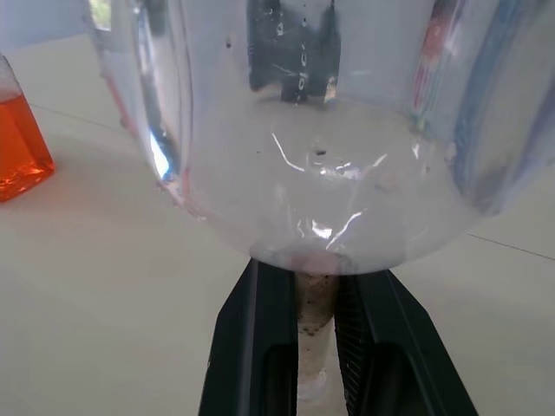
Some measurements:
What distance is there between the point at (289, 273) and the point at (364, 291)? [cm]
1.5 cm
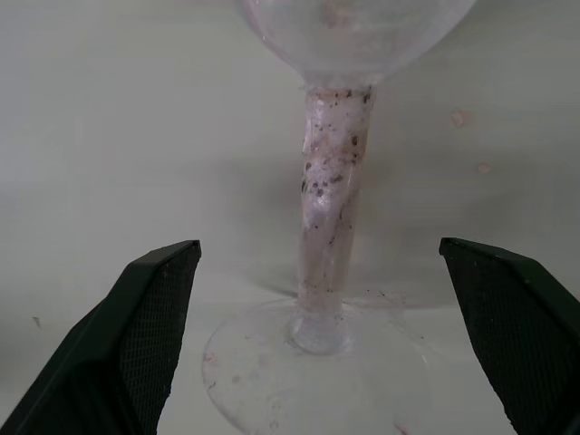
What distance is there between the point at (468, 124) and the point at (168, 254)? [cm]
9.9 cm
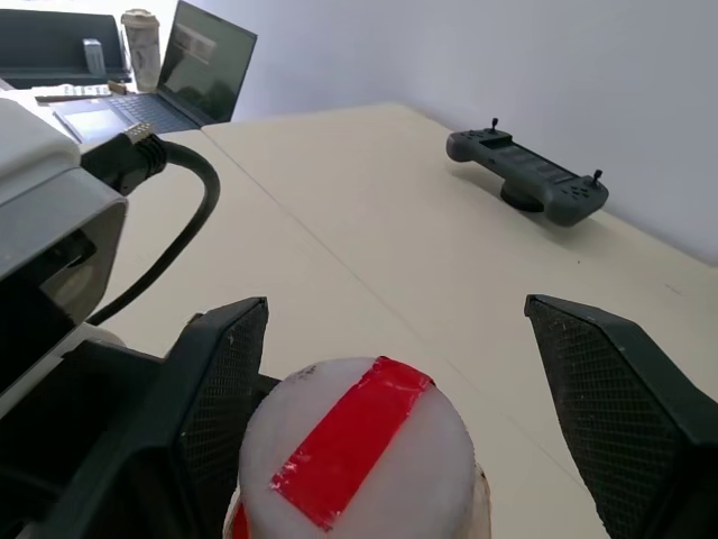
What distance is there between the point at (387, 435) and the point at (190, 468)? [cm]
3.1 cm
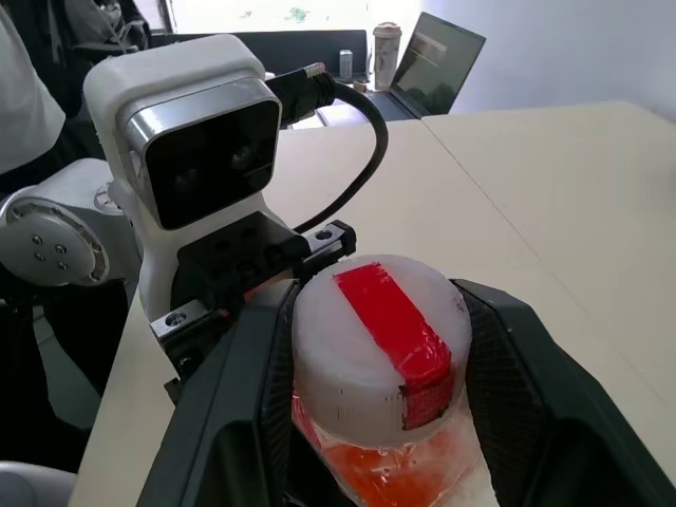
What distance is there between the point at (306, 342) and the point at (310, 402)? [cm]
1.2 cm
